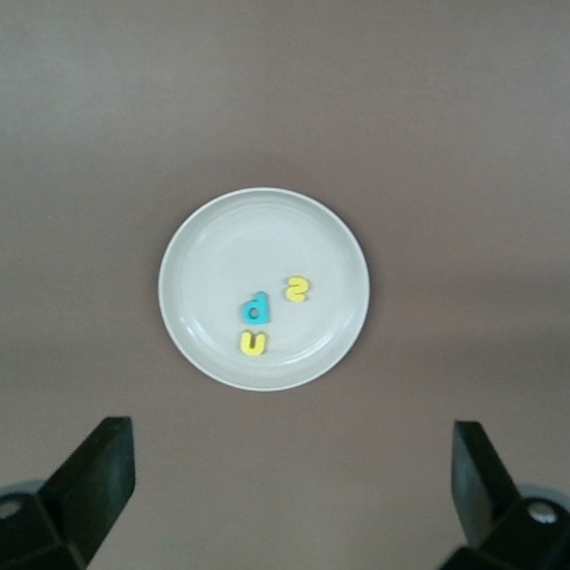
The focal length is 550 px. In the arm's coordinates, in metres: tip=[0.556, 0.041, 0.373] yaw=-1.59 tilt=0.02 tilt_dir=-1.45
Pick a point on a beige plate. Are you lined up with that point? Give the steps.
Beige plate: at (330, 235)
Where the gripper would land: (311, 253)
Offset right in the picture ≈ 0.019 m
Offset up in the picture ≈ 0.019 m
Picture right, in the arm's axes = (cos(yaw), sin(yaw)) = (cos(-1.59), sin(-1.59)) = (-0.019, -1.000)
Picture up, in the arm's axes = (-sin(yaw), cos(yaw)) = (1.000, -0.019)
Move = offset right * picture right + offset up * picture up = 0.019 * (-0.019, -1.000) + 0.019 * (1.000, -0.019) = (0.019, -0.019) m
Target = tip + move = (0.556, 0.041) + (0.019, -0.019) = (0.575, 0.022) m
Distance to move = sqrt(0.019^2 + (-0.019)^2) = 0.027 m
Lined up (within 0.02 m)? 0.027 >= 0.02, so no
